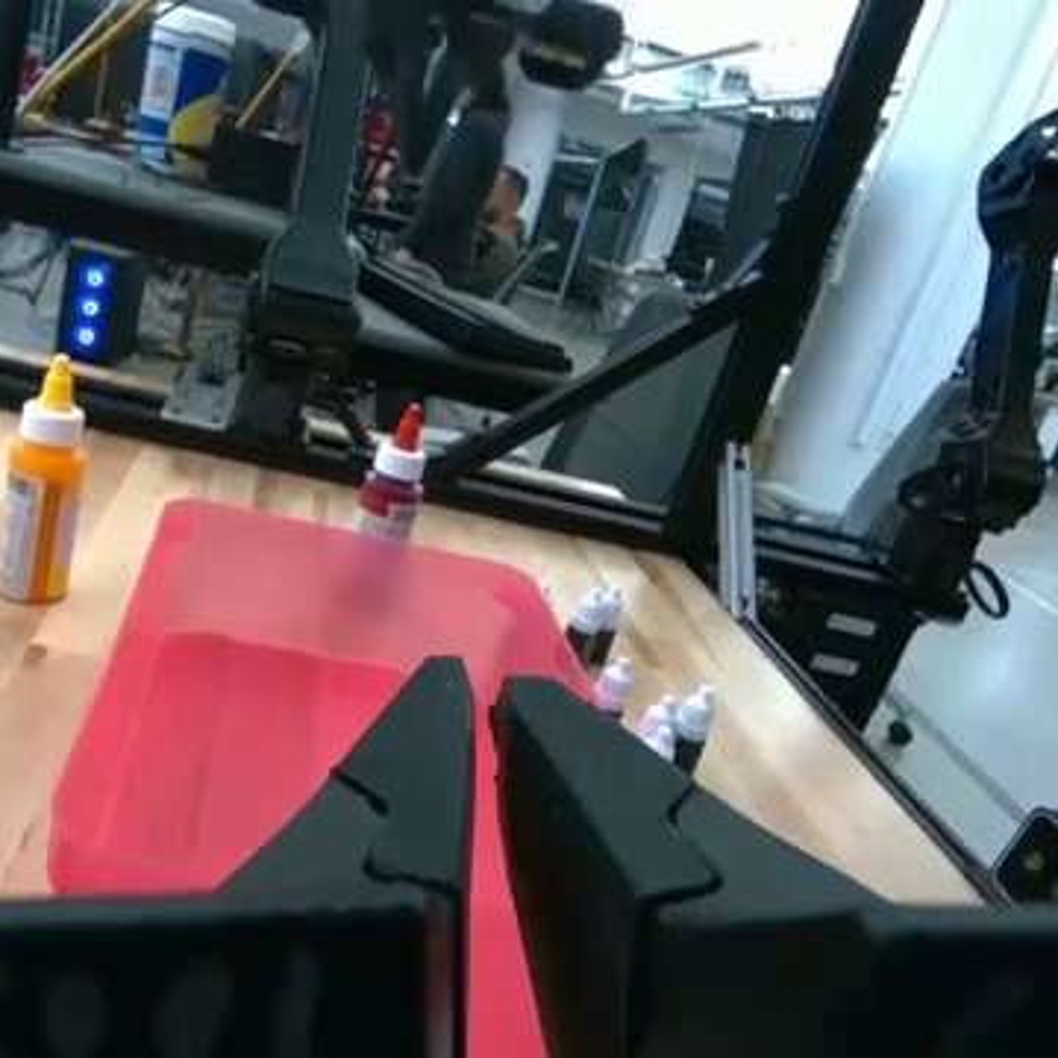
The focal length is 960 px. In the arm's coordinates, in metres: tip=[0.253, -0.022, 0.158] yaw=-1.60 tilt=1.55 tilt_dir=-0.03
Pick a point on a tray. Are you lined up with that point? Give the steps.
Tray: pixel (254, 733)
Where the gripper would land if it went straight down: below the picture
Offset right in the picture ≈ -0.031 m
Offset up in the picture ≈ 0.254 m
Picture right, in the arm's axes = (cos(yaw), sin(yaw)) = (cos(-1.60), sin(-1.60)) = (-0.029, -1.000)
Picture up, in the arm's axes = (-sin(yaw), cos(yaw)) = (1.000, -0.029)
Move = offset right × picture right + offset up × picture up = -0.031 × (-0.029, -1.000) + 0.254 × (1.000, -0.029) = (0.255, 0.024) m
Target = tip + move = (0.253, -0.022) + (0.255, 0.024) = (0.508, 0.002) m
Length of the move = √(0.255² + 0.024²) = 0.256 m
Lined up (within 0.02 m)? 0.256 ≥ 0.02, so no
